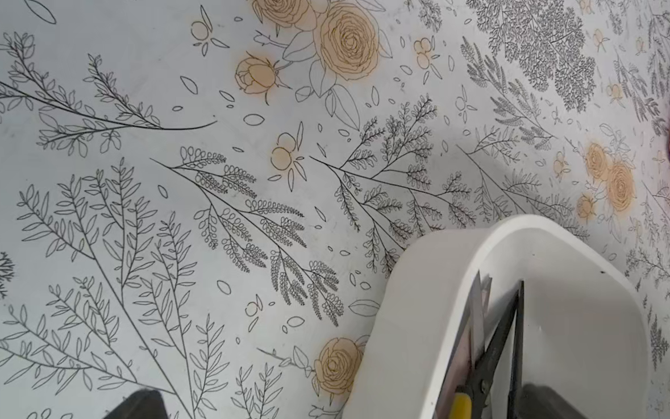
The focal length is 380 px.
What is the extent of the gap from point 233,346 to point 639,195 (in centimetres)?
36.6

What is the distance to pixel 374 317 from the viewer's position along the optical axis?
0.693 feet

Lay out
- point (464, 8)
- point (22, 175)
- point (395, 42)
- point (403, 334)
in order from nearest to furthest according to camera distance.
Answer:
point (22, 175), point (403, 334), point (395, 42), point (464, 8)

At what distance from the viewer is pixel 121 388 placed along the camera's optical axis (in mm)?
155

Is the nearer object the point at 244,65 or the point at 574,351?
the point at 244,65

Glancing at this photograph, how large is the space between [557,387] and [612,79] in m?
0.242

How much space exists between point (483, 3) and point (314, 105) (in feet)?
0.480

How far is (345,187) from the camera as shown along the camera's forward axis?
0.661ft

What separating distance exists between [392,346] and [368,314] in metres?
0.036

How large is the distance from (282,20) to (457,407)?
0.662 ft

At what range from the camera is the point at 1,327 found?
0.448ft

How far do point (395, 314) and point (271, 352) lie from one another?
0.060m

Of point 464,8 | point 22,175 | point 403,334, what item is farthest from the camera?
point 464,8

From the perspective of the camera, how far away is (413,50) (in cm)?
22.1

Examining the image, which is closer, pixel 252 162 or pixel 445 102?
pixel 252 162

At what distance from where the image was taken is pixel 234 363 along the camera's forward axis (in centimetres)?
17.6

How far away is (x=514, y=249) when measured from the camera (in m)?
0.257

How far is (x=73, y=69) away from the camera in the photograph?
0.472ft

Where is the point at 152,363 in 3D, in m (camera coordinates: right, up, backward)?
(-0.075, -0.058, -0.160)

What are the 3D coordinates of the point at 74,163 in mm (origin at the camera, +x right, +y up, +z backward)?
(-99, 17, -145)

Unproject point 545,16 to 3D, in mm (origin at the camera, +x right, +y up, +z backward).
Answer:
(157, 135, -279)

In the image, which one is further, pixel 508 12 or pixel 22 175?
pixel 508 12

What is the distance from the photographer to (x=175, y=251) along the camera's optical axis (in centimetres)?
16.3
